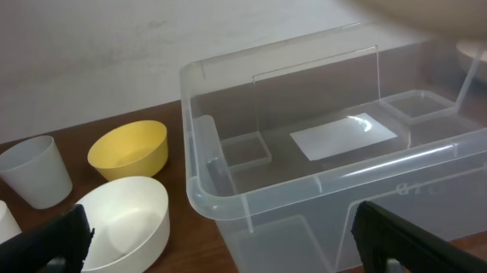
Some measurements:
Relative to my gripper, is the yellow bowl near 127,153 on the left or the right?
Left for the yellow bowl near 127,153.
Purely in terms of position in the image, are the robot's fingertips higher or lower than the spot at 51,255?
The robot's fingertips are higher in the image.
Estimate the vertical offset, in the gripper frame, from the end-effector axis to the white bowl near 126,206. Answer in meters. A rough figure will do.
The up/down offset of the white bowl near 126,206 from the tool axis, in gripper coordinates, is 0.17 m down.
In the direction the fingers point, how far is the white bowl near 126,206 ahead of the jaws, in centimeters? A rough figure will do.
It's 19 cm.
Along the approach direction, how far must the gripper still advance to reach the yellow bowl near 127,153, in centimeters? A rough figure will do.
30 cm.
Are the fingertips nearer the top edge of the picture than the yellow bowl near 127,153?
No.
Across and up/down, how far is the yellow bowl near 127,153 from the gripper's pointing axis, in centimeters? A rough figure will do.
The gripper should go 16 cm left and 17 cm down.
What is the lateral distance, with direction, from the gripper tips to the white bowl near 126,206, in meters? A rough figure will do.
Best guess: 0.12 m left.
